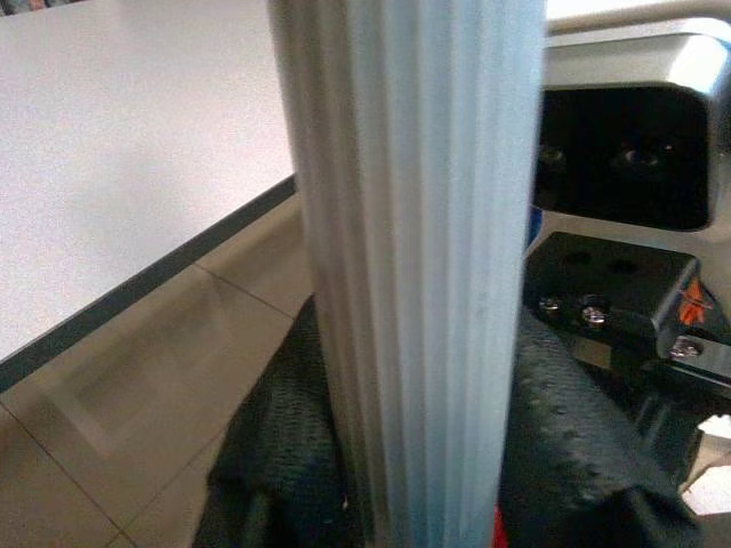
1. How much farther from the camera is the spot at pixel [711, 177] than the spot at pixel [388, 209]? Tell me briefly.
Estimated 3.4 cm.
2. Would you say the spot at pixel [207, 249] is behind the spot at pixel [489, 458], depth-wise, from the camera's view? (yes/no)
Yes.
3. How far does the camera sit from the spot at pixel [57, 215]? Tell me briefly.
Somewhere near 31.0 cm.
4. Which would the camera see as farther away: the spot at pixel [647, 142] or the spot at pixel [91, 331]? Tell me briefly.
I'd go with the spot at pixel [91, 331].
5. Straight-line distance, the spot at pixel [647, 142] to the spot at pixel [489, 458]? Tell me briefly.
I get 7.1 cm.
